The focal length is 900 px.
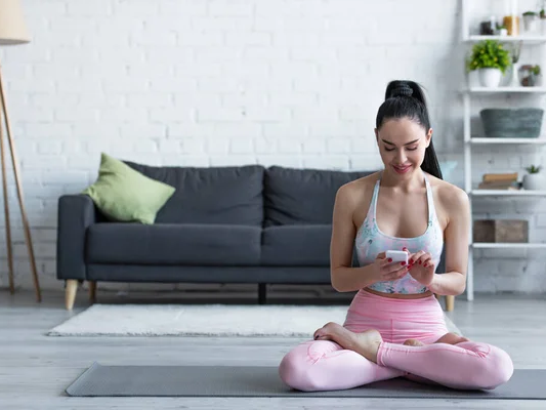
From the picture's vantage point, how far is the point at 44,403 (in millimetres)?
2589

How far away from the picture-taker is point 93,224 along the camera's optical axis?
4774mm

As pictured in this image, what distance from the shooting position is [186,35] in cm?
557

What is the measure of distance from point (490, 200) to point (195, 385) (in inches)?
128

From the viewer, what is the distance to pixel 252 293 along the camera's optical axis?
553 cm

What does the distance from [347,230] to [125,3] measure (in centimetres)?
324

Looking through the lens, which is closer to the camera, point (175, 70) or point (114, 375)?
point (114, 375)

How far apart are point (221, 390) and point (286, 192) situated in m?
2.61

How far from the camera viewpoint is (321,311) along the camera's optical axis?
4620 mm

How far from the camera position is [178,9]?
219 inches

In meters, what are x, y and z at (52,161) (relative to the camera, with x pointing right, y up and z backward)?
(-1.36, 0.27, -5.58)

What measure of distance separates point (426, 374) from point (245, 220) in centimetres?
263

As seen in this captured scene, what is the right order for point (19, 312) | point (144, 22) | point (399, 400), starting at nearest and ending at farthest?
point (399, 400) < point (19, 312) < point (144, 22)

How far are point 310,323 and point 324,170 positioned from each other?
4.50 feet

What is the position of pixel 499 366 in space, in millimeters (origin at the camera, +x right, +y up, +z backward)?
(653, -465, -2596)

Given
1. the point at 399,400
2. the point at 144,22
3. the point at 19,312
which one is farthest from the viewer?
the point at 144,22

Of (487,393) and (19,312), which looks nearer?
(487,393)

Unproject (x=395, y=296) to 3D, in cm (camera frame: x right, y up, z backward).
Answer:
(38, -28, -278)

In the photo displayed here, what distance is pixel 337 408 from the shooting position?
8.17 feet

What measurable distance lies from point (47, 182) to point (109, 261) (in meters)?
1.08

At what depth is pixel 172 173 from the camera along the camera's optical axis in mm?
5343

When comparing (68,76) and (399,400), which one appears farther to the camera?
(68,76)

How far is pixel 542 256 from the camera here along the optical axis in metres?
5.57
